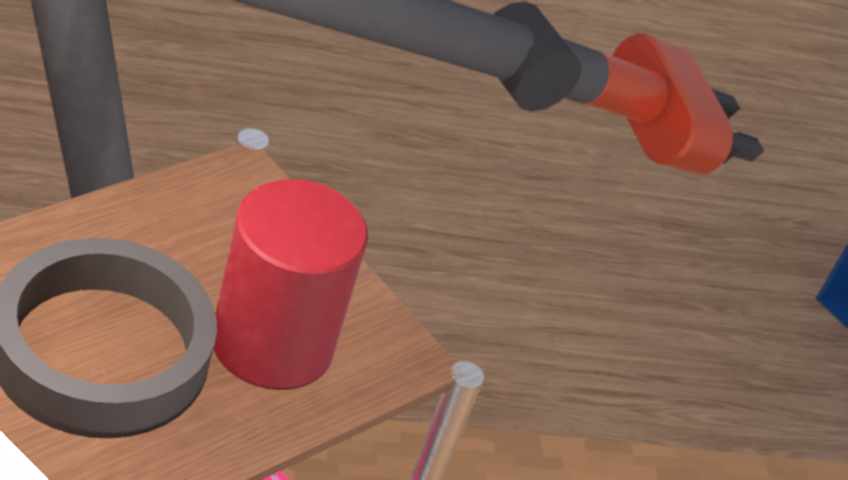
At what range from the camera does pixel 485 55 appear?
1.18 meters

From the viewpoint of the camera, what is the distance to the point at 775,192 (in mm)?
2988

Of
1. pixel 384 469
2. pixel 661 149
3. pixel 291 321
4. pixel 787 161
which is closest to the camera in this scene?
pixel 291 321

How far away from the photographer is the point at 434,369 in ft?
2.54

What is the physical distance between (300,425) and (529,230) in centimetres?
204.2

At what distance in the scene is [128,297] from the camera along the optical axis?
760 millimetres

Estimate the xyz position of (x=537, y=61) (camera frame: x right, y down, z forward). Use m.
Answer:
(0.083, -0.130, 1.205)

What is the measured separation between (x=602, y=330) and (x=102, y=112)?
168.0 centimetres

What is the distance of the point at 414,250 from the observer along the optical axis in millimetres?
2657

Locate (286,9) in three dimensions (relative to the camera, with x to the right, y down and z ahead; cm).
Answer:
(-8.8, -14.7, 105.4)

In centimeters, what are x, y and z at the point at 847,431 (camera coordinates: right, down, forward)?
(66.5, 30.1, 259.9)

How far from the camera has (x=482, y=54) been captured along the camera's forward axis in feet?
3.88

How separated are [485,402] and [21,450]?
5.907 ft

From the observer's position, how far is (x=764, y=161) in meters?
3.05

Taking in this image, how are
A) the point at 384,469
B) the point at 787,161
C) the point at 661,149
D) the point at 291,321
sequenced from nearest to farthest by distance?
the point at 291,321
the point at 661,149
the point at 384,469
the point at 787,161

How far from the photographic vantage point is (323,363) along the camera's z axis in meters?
0.74

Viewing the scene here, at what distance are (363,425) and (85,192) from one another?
0.42 meters

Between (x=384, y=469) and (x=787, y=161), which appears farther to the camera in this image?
(x=787, y=161)

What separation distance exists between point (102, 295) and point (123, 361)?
40 millimetres

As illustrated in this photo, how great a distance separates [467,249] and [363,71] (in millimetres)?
450

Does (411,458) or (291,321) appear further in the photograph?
(411,458)

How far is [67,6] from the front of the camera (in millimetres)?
963
